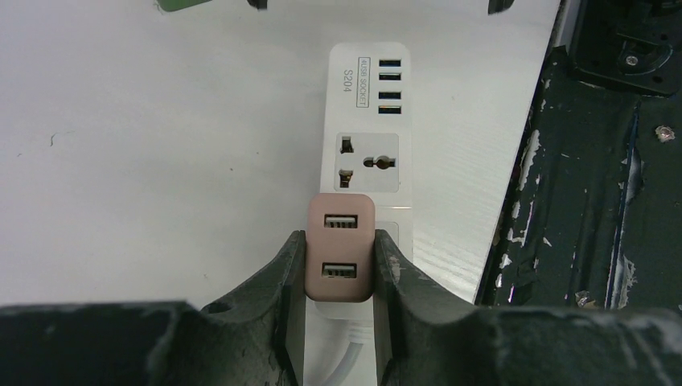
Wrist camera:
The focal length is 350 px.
From where the camera stands, is the point at <307, 285> or the point at <94, 189> closer?
the point at <307, 285>
From where the camera stands, is the point at <405, 322> or the point at <388, 27> closer?
the point at <405, 322>
From where the camera stands, is the point at <193, 114> or the point at <519, 293> closer?
the point at <519, 293>
Could you estimate how far the point at <184, 217> is from the camera? (in centimeters)
22.3 cm
